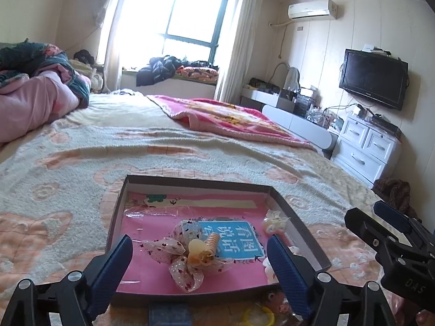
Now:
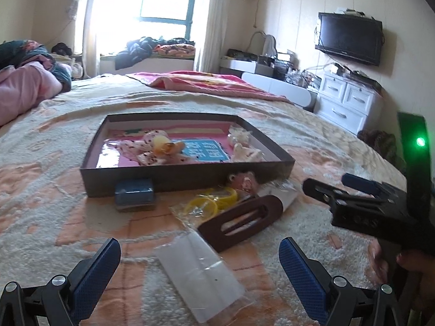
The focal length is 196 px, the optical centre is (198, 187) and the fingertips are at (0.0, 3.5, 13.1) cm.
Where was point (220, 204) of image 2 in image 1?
out of view
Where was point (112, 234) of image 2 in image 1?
out of view
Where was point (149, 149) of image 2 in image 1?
[182, 252]
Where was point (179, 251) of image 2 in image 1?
out of view
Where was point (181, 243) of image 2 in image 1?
out of view
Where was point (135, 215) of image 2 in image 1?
out of view
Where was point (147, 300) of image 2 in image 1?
out of view
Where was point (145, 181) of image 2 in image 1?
[180, 306]
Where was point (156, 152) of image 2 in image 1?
[191, 259]
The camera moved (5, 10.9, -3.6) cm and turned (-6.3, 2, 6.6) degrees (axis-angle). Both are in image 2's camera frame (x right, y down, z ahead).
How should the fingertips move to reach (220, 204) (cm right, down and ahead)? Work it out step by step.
In image 1: out of view, so can't triangulate
Depth by eye: about 20.8 cm
Right of the camera = (x - centre x) * depth / focal length = (220 - 198) * 20.8 / 196 = 2.3 cm
Down from the camera = (y - centre y) * depth / focal length = (204 - 187) * 20.8 / 196 = 1.8 cm
Offset = (right, down, depth) - fingertips = (2.3, 1.8, 20.8) - (0.0, 3.5, 13.1) = (2.3, -1.7, 7.7) cm
Between the fingers? no
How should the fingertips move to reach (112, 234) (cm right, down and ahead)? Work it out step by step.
In image 1: out of view, so can't triangulate
Depth by eye: about 17.1 cm
Right of the camera: about -8.3 cm
Down from the camera: about 4.6 cm
Offset = (right, down, depth) - fingertips = (-8.3, 4.6, 17.1) - (0.0, 3.5, 13.1) = (-8.3, 1.1, 4.0) cm
Between the fingers? no
